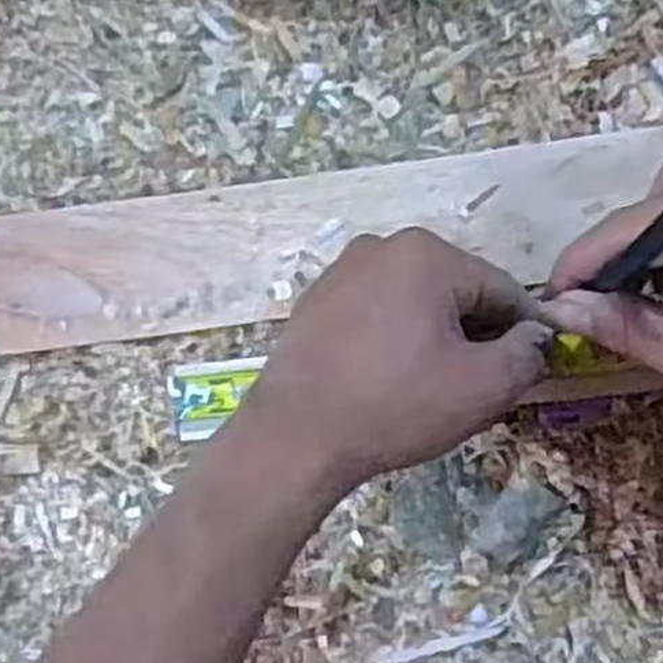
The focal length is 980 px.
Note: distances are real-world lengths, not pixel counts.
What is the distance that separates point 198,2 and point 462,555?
253mm

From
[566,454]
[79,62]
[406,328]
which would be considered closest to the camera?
[406,328]

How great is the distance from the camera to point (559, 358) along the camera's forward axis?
1.261ft

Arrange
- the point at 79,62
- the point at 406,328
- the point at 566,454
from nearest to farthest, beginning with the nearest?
1. the point at 406,328
2. the point at 566,454
3. the point at 79,62

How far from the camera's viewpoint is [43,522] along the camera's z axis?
0.412m

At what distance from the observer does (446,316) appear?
0.335 metres

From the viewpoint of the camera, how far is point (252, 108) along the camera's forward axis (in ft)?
1.381

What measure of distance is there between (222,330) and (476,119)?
0.138m

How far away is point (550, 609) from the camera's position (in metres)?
0.400

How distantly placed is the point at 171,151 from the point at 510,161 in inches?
5.52

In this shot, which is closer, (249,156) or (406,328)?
(406,328)

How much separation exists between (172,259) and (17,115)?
0.314ft

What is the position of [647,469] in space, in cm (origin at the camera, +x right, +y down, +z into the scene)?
(12.8, 5.6, 38.5)

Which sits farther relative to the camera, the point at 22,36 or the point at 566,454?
the point at 22,36

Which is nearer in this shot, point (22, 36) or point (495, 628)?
point (495, 628)

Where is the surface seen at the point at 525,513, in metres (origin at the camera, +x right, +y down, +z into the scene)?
(0.078, 0.073, 0.386)

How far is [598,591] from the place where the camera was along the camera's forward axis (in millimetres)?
398

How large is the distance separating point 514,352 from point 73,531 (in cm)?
20.1

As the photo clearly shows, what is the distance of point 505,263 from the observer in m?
0.408

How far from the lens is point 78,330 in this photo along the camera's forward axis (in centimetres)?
41.9

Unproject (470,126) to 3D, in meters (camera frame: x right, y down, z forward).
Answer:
(0.059, -0.085, 0.418)

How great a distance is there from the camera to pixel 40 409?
0.418m

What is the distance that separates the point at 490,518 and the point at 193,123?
0.204 metres
